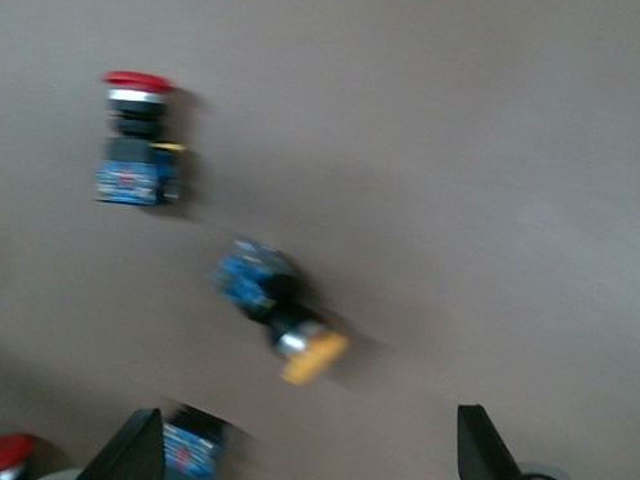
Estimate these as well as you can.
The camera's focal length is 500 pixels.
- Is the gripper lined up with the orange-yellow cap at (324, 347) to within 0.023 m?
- Yep
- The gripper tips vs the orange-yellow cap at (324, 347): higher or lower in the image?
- Lower
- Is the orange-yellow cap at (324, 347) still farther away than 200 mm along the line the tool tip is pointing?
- Nope
